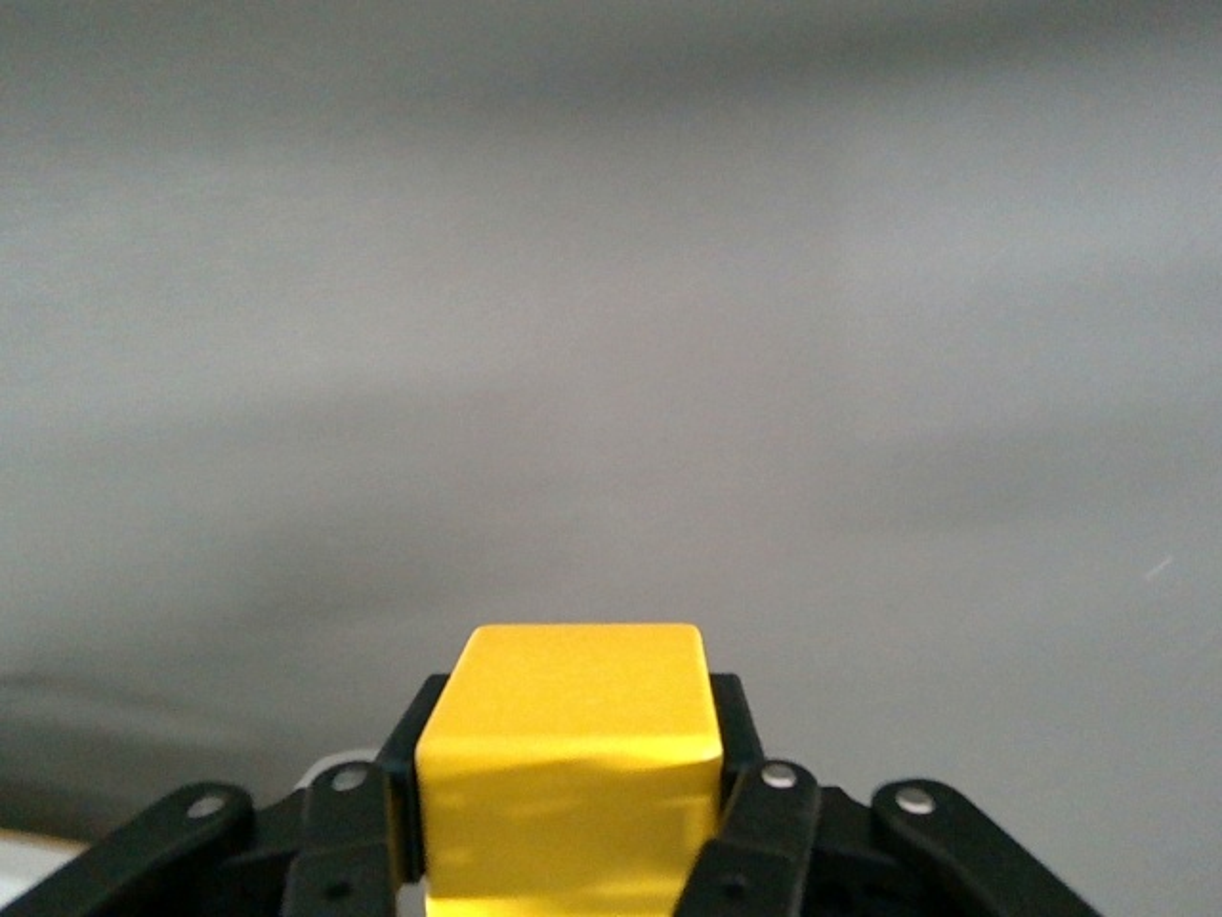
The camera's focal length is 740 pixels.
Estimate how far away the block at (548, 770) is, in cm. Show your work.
Physical size ≈ 4.6 cm
Edges: (419, 770), (718, 770)
Size in the image = 718 - 419 = 299 px
Depth = focal length · physical size / size in the image = 740 · 4.6 / 299 = 11.4 cm
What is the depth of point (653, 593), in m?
0.471
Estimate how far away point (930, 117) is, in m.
0.387
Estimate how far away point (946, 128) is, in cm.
38.9
